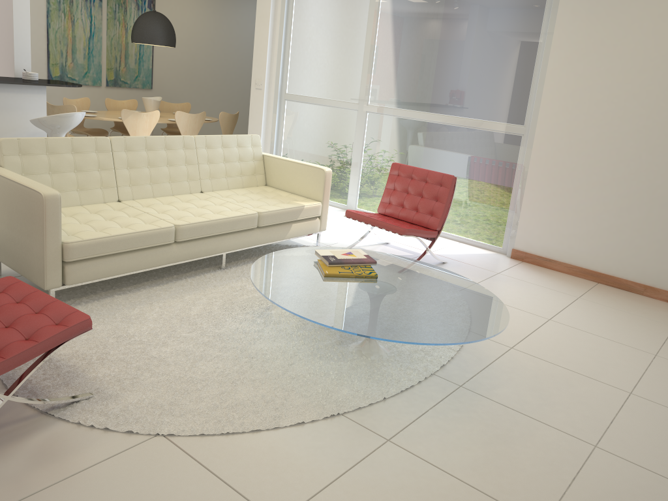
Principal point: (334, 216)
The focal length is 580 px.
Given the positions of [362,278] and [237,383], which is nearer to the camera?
[237,383]

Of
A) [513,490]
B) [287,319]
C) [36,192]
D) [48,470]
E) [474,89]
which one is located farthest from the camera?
[474,89]

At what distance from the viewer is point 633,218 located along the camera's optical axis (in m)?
4.93

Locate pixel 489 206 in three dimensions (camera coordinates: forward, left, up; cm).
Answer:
(581, -157, 10)

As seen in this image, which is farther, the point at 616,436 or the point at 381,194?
the point at 381,194

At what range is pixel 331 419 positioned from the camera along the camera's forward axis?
2685 mm

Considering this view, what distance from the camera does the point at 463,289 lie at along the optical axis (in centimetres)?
342

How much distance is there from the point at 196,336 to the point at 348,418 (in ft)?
3.58

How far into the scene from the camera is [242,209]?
4.62m

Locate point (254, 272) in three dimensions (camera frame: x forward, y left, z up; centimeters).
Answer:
(333, 46, -32)

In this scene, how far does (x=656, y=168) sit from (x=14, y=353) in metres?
4.75

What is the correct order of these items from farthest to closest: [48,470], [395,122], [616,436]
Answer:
[395,122], [616,436], [48,470]

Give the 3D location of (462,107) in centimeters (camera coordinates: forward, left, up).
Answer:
(587, -131, 111)

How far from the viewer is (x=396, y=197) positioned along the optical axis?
5376 mm

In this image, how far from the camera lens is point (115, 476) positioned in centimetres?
217

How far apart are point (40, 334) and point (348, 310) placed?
55.1 inches

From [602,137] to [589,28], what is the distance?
3.09 ft

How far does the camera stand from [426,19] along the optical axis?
601cm

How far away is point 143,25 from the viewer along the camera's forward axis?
771 centimetres

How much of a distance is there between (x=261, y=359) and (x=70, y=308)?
1028 millimetres

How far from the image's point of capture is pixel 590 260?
5.20 m

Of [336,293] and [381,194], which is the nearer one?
[336,293]

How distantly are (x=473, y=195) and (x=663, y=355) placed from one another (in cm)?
251
